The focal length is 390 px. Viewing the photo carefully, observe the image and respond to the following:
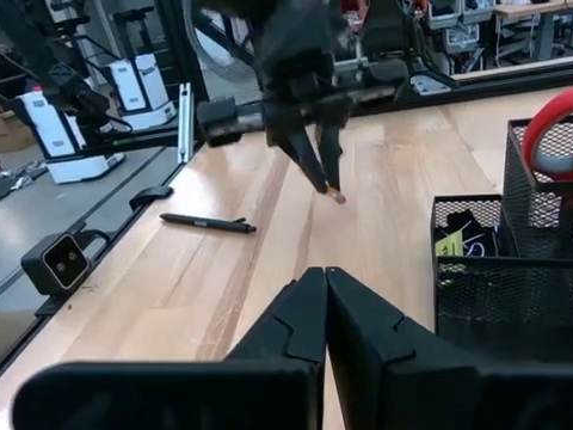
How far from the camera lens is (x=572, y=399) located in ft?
0.11

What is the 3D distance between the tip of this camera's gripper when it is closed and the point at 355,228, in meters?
0.28

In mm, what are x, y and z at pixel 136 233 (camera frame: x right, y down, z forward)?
(-180, 22, 459)

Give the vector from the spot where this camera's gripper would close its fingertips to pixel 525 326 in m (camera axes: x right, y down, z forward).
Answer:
(0.142, 0.052, 0.133)

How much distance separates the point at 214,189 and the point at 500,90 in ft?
1.60

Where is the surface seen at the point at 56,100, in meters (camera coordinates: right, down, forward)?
(-0.430, -0.213, 0.711)

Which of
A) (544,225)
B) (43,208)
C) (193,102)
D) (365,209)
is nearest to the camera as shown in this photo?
(544,225)

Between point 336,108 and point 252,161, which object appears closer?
point 336,108

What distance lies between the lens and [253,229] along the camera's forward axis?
1.337ft

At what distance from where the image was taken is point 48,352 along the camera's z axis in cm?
30.8

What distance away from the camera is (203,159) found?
2.099 feet

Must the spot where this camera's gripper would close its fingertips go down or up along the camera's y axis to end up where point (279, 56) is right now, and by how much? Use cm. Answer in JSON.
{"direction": "up", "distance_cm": 13.8}

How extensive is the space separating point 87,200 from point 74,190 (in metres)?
0.37

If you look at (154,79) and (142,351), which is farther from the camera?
(154,79)

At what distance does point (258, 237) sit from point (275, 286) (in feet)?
0.27

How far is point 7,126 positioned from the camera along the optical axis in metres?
3.84

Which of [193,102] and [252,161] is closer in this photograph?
[252,161]

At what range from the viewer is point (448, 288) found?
248 mm

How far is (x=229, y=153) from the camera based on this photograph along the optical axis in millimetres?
638

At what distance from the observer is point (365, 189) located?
1.453ft

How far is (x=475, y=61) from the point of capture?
2.03 m

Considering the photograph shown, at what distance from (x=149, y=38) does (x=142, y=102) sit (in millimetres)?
606

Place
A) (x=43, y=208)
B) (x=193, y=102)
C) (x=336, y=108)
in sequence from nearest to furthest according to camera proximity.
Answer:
(x=336, y=108) → (x=193, y=102) → (x=43, y=208)

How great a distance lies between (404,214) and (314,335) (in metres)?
0.34

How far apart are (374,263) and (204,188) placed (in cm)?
29.2

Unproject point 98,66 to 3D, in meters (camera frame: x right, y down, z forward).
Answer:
(-1.837, -1.451, 3.721)

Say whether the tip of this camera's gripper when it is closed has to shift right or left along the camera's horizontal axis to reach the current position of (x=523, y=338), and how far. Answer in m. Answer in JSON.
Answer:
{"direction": "right", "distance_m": 0.136}
